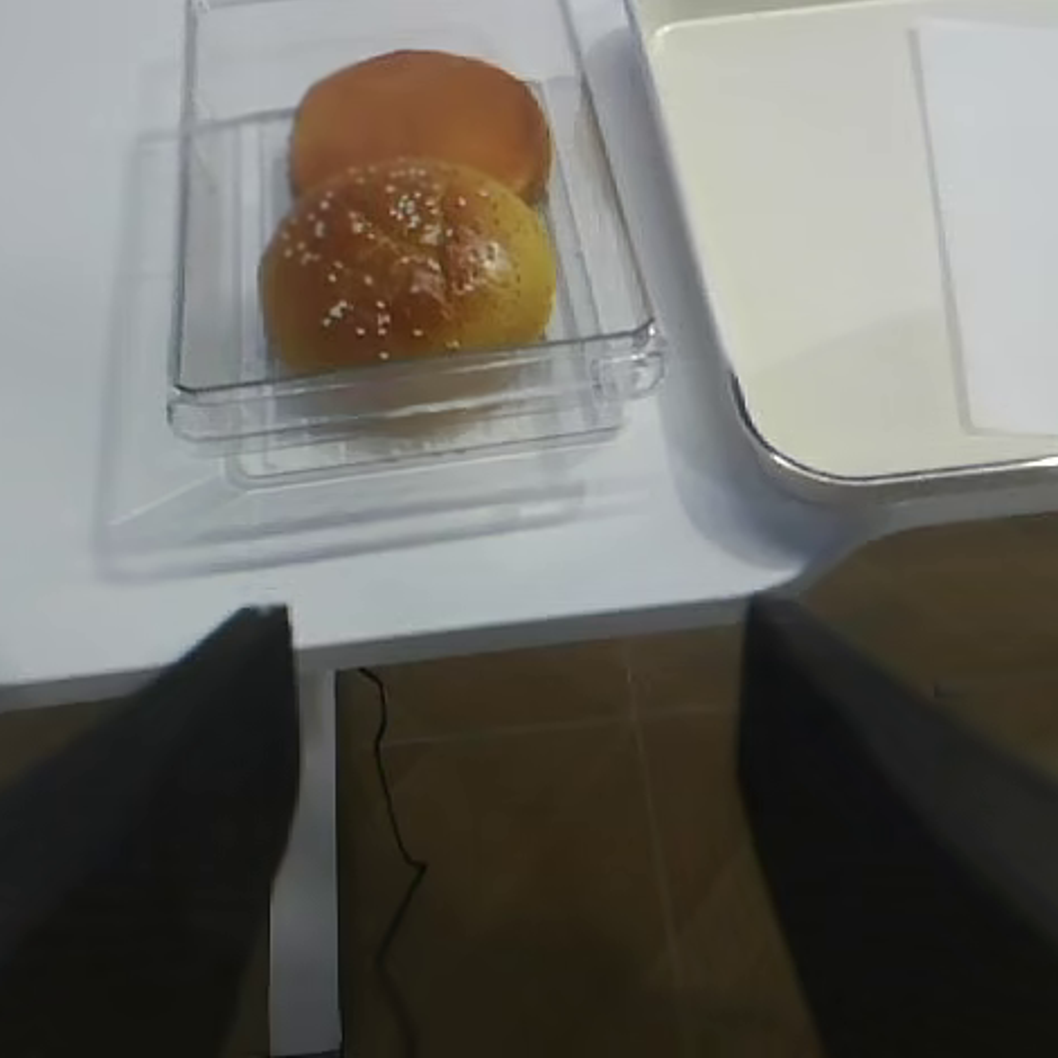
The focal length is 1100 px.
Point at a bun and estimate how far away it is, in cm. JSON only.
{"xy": [440, 106], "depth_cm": 39.1}
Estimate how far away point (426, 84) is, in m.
0.398
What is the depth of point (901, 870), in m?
0.078
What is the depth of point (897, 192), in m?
0.385
